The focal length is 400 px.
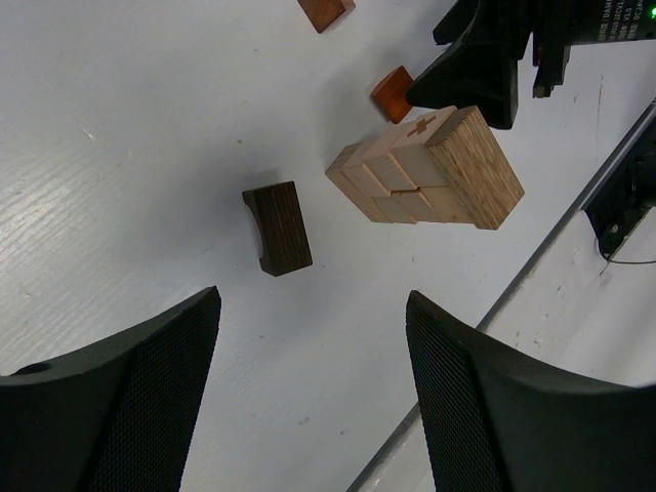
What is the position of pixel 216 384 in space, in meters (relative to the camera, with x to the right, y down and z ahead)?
(-0.080, 0.099, 0.290)

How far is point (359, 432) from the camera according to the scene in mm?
351

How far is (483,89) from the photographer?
255 mm

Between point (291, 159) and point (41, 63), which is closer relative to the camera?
point (41, 63)

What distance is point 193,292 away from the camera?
27.6cm

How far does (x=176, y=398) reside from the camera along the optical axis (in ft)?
0.362

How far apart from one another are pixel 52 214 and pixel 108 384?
0.672ft

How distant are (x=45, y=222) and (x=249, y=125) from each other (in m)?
0.141

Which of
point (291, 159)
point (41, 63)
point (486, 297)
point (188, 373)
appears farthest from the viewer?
point (486, 297)

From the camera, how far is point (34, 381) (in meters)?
0.063

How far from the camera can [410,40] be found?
335mm

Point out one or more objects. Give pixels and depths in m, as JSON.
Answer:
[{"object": "tower", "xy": [425, 169], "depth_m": 0.218}]

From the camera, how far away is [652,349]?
1.887ft

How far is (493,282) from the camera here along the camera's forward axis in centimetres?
40.8

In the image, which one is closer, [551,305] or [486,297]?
[486,297]

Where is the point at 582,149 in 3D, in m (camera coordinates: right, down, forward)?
(0.291, -0.113, 0.451)

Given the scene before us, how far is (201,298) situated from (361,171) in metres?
0.163

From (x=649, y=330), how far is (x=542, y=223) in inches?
11.75
